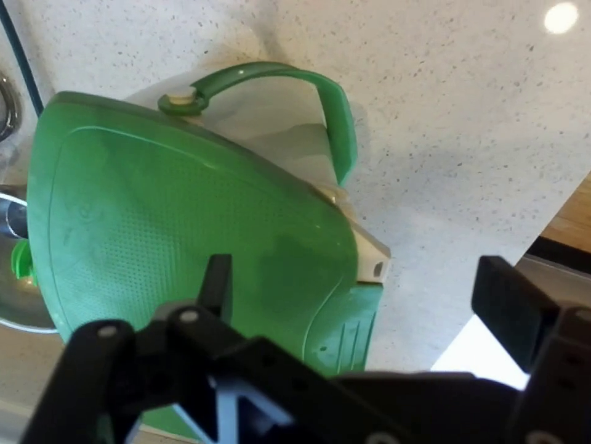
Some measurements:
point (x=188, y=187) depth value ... 211 millimeters
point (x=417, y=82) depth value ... 413 millimeters
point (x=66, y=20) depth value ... 401 millimeters
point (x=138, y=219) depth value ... 219 millimeters
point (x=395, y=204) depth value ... 484 millimeters
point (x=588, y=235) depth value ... 1615 millimeters
